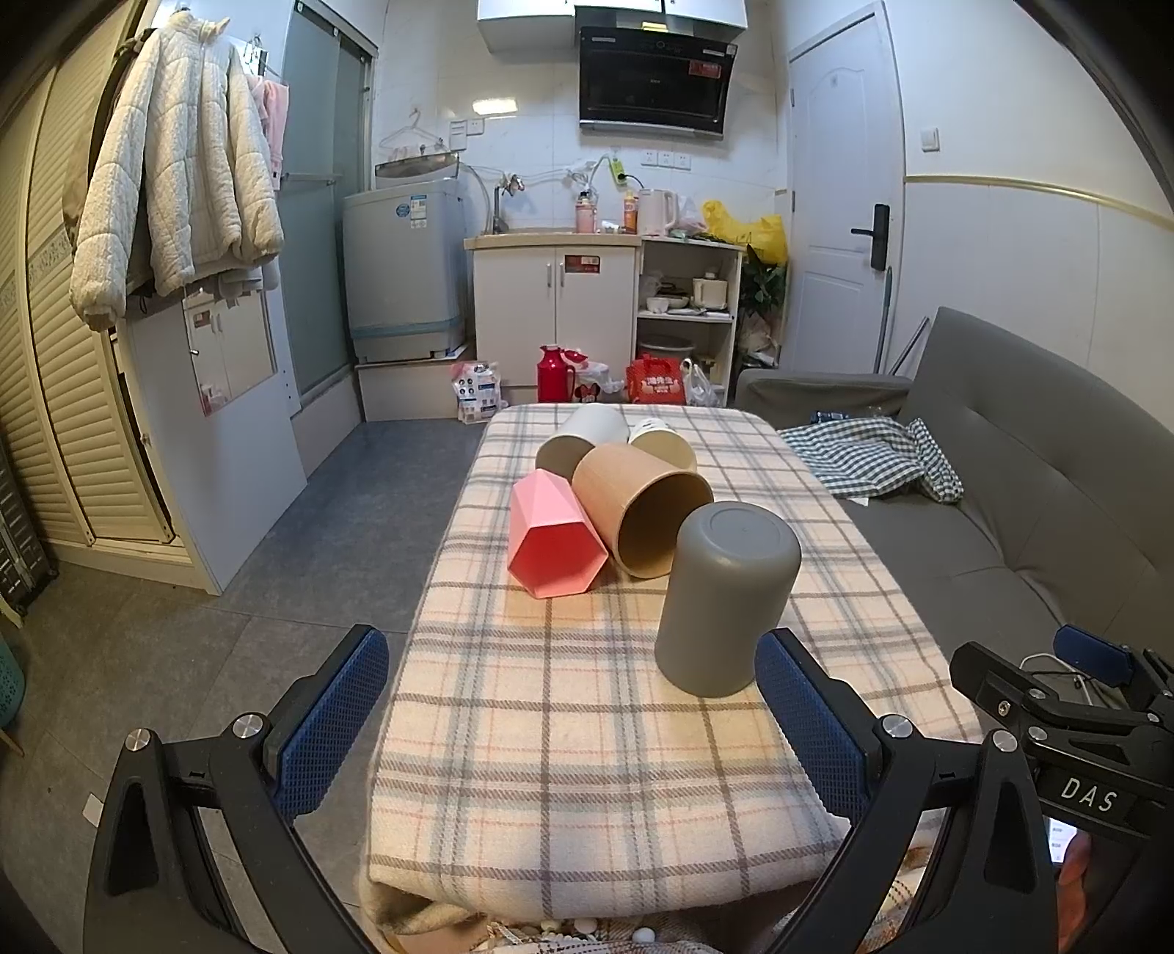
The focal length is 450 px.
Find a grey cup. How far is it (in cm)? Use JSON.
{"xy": [723, 599], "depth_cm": 21.1}
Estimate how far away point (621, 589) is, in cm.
33.1
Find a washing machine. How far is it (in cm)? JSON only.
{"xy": [403, 272], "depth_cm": 164.2}
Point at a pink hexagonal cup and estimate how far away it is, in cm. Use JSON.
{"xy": [550, 540], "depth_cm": 30.0}
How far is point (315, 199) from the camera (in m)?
1.317
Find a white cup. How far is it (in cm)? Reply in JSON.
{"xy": [580, 441], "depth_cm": 39.7}
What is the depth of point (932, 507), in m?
0.787
